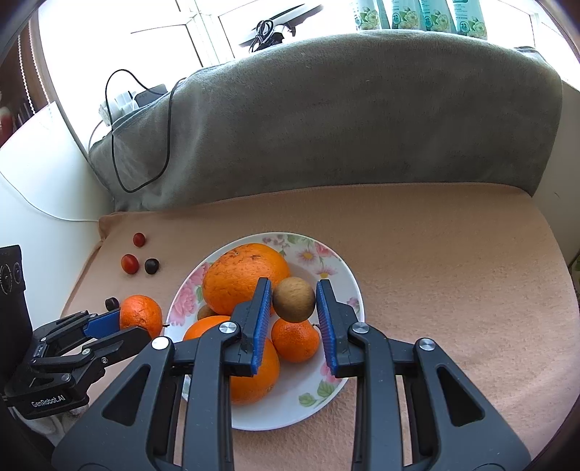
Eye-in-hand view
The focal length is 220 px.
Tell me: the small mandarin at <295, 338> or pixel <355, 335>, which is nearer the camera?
Pixel <355, 335>.
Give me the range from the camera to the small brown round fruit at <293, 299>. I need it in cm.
~11.1cm.
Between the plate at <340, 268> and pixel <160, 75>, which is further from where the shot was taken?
Pixel <160, 75>.
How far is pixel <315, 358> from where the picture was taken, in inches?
~5.6in.
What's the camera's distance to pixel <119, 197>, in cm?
~41.0cm.
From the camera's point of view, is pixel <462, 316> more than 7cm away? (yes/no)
Yes.
